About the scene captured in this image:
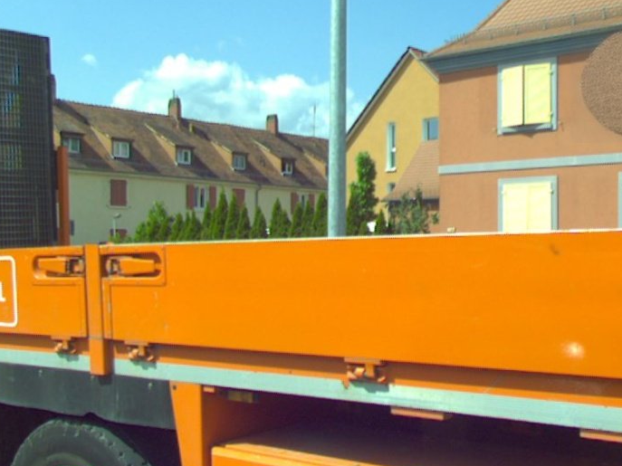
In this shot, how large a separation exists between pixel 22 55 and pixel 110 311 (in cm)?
466

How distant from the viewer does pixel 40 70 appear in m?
7.09

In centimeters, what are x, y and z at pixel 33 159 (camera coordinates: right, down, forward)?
(-219, -56, 701)

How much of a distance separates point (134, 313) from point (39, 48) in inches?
190

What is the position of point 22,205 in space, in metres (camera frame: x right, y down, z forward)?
(-2.25, -0.21, 6.92)

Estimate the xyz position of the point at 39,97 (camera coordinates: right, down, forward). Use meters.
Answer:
(-2.15, -1.04, 7.04)

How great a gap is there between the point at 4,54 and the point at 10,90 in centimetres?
27

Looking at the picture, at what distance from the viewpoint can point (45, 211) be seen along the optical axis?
7048 millimetres

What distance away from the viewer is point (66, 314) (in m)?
3.01

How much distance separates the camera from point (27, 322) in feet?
10.4

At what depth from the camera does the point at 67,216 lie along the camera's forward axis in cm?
710

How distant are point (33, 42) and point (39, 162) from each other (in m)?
0.91

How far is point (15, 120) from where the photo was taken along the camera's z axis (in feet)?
22.6

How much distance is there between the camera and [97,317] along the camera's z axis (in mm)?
2879

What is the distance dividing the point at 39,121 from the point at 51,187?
51 centimetres

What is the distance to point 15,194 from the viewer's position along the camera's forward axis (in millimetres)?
6869

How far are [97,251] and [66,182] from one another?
4.41 meters

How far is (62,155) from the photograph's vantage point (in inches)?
281
